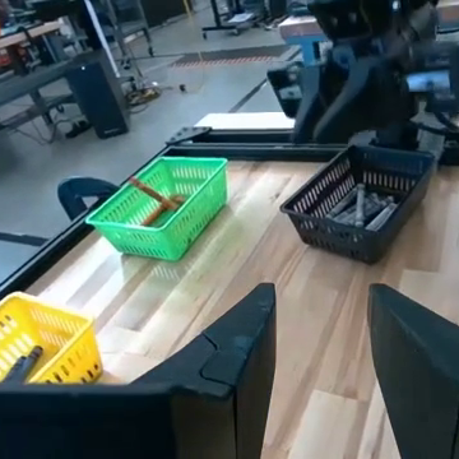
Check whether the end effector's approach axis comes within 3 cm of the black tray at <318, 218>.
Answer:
no
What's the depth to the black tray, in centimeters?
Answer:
39.7 cm
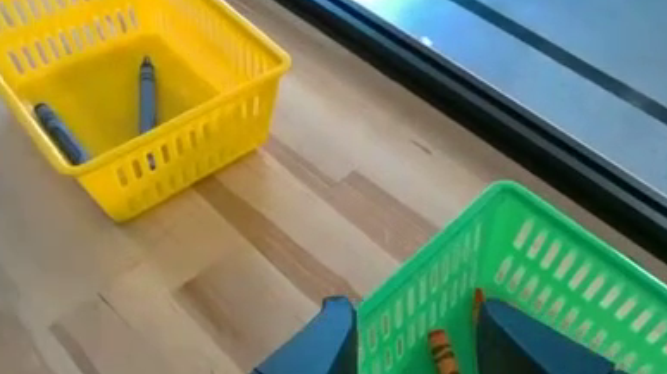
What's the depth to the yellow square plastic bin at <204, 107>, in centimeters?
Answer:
24.1 cm
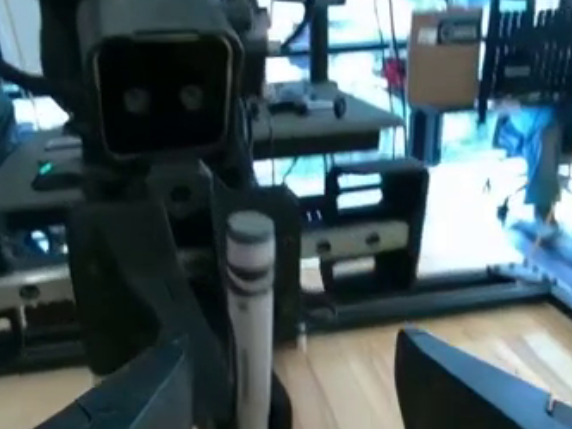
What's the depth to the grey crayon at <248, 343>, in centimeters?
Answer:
11.5 cm
